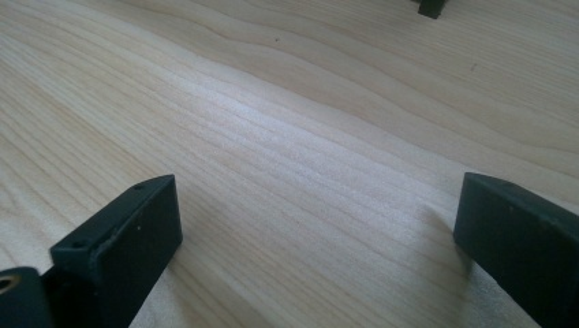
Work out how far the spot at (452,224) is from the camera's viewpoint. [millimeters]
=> About 98 millimeters.
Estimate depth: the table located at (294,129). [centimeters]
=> About 11.6 centimeters.
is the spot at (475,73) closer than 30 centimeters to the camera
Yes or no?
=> Yes.
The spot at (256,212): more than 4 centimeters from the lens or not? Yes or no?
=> Yes.
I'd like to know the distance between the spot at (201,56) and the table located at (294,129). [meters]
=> About 0.058 meters.
